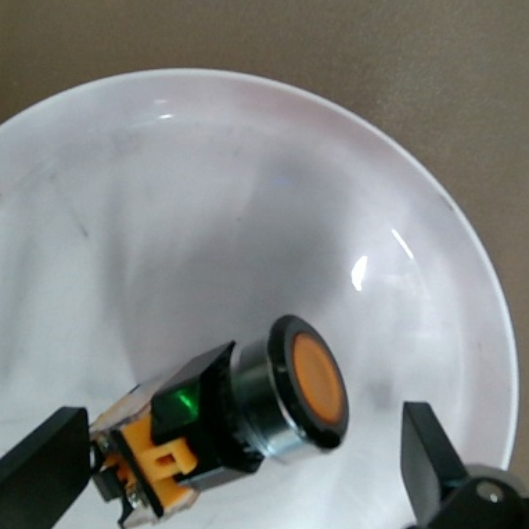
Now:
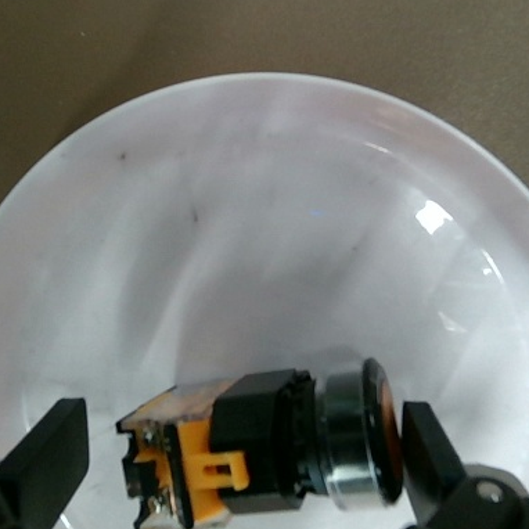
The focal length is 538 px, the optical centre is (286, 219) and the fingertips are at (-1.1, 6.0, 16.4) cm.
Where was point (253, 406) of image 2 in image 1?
[183, 394]
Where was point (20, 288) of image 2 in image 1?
out of view
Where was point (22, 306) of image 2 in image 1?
out of view
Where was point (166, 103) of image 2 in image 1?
[16, 132]
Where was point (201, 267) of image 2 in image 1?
[107, 276]
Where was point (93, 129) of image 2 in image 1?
out of view
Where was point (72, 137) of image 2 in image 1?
out of view
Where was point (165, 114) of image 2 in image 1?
[20, 143]
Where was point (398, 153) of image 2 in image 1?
[251, 122]
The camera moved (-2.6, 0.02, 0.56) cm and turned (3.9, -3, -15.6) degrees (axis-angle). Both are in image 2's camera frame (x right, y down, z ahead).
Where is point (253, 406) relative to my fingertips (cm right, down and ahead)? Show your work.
Match in image 1: (183, 394)
Lens distortion: small
With the camera's turn undone = (183, 394) rotated by (-3.9, 3, 15.6) degrees = (161, 402)
Shift in x = 161 - 253 = -92 px
Pixels from centre = 161 - 286 = -125 px
Depth = (focal length × move right - pixels from centre × move ahead) / shift = (538 × (-2.6) - (-125) × 0.56) / (-92) = (-1398.8 - (-70)) / (-92) = -1328.8 / (-92) = 14.4 cm
Right of the camera = (x - centre x) × depth / focal length = (253 - 286) × 14.4 / 538 = -0.9 cm
Down from the camera = (y - centre y) × depth / focal length = (406 - 219) × 14.4 / 538 = 5.0 cm
From the fingertips = (right, down, depth) - fingertips = (-0.9, 5.0, 14.4) - (-1.1, 6.0, 16.4) = (0.2, -1.0, -2.0) cm
Between the fingers? maybe
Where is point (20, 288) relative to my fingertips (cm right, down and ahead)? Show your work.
Match in image 1: out of view, so can't triangulate
Depth by eye ≈ 16.1 cm
Right of the camera = (x - centre x) × depth / focal length = (20 - 286) × 16.1 / 538 = -8.0 cm
Down from the camera = (y - centre y) × depth / focal length = (288 - 219) × 16.1 / 538 = 2.1 cm
From the fingertips = (right, down, depth) - fingertips = (-8.0, 2.1, 16.1) - (-1.1, 6.0, 16.4) = (-6.9, -3.9, -0.3) cm
Between the fingers? no
